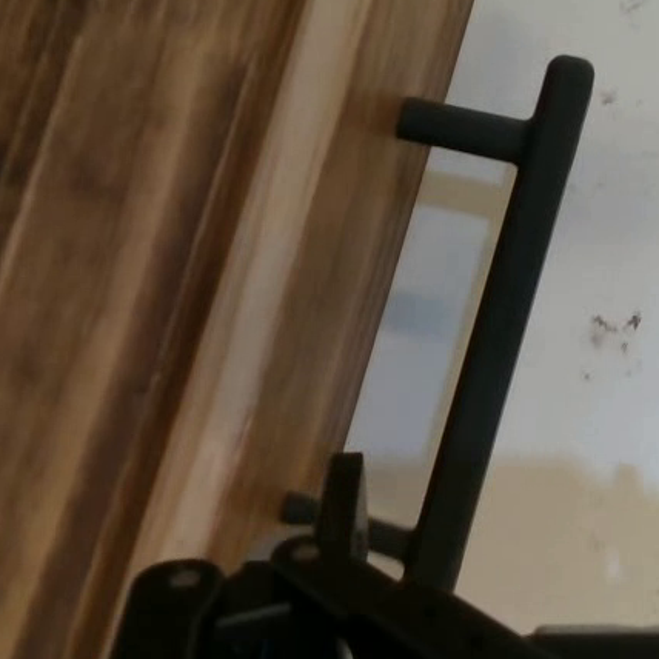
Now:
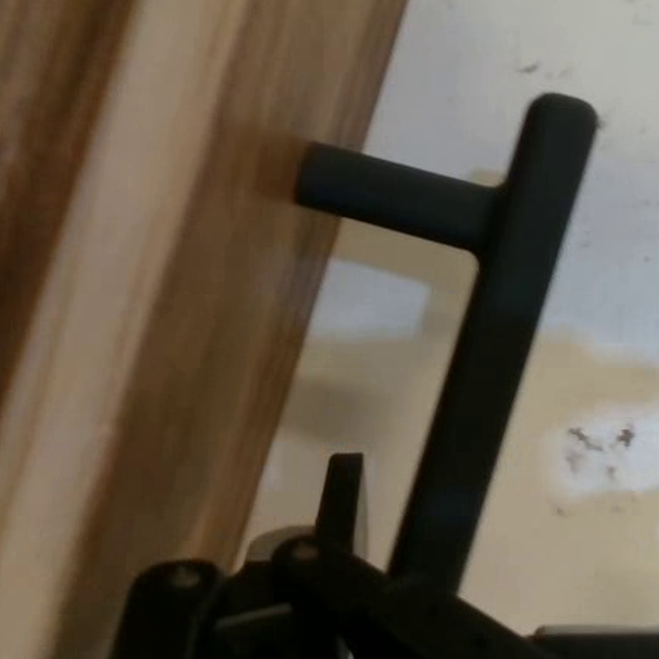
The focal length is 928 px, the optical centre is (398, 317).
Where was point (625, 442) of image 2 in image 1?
[634, 325]
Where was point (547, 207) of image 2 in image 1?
[562, 129]
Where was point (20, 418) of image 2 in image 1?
[251, 224]
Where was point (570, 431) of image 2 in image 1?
[593, 318]
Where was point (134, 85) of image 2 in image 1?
[313, 36]
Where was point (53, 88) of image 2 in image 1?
[271, 36]
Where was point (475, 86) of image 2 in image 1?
[516, 78]
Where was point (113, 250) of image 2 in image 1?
[301, 129]
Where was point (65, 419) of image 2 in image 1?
[274, 227]
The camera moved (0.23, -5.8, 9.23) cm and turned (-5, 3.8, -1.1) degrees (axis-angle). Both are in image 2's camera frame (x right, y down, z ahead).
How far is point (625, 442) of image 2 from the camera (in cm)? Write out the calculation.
Same point in image 1: (634, 325)
Lens distortion: small
Corrected for the turn = (634, 325) rotated by (5, -3.8, 1.1) degrees = (571, 248)
Parallax in y = 248 - 442 = -194 px
Pixels from centre = 248 - 317 = -69 px
Depth = (focal length * move down - pixels from centre * move ahead) / parallax = (928 * (-5.8) - (-69) * 9.23) / (-194) = (-5382.4 - (-636.87)) / (-194) = -4745.53 / (-194) = 24.5 cm
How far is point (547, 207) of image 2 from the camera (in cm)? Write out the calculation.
Same point in image 1: (562, 129)
Lens distortion: small
Corrected for the turn = (562, 129) rotated by (5, -3.8, 1.1) degrees = (506, 48)
Parallax in y = 48 - 207 = -159 px
Pixels from centre = 48 - 317 = -269 px
Depth = (focal length * move down - pixels from centre * move ahead) / parallax = (928 * (-5.8) - (-269) * 9.23) / (-159) = (-5382.4 - (-2482.87)) / (-159) = -2899.53 / (-159) = 18.2 cm
